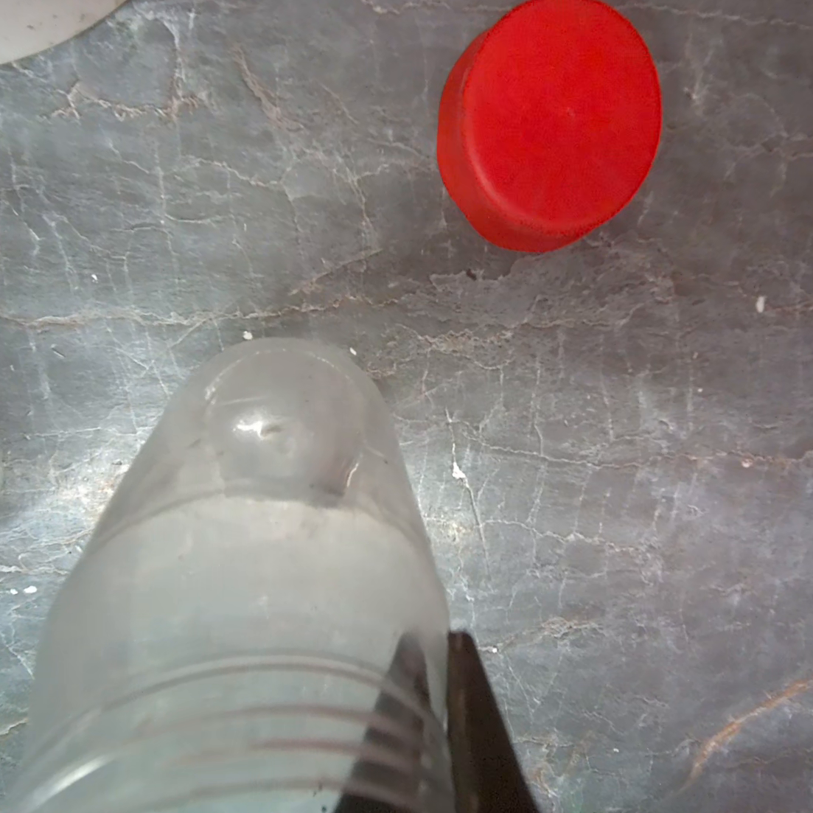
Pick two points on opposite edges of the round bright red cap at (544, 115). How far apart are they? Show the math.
True size ~ 6.3 cm
Opposite edges: (484, 34), (617, 212)
Apparent size = sqrt((617 - 484)**2 + (212 - 34)**2) = 222 px
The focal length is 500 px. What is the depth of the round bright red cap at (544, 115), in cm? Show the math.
Distance from the camera = focal length * true size / apparent size = 500 * 6.3 / 222 = 14.2 cm
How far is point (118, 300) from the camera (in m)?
0.174
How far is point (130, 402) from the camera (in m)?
0.182
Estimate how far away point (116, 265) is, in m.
0.172
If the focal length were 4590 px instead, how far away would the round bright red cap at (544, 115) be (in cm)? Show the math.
Distance from the camera = focal length * true size / apparent size = 4590 * 6.3 / 222 = 130.3 cm
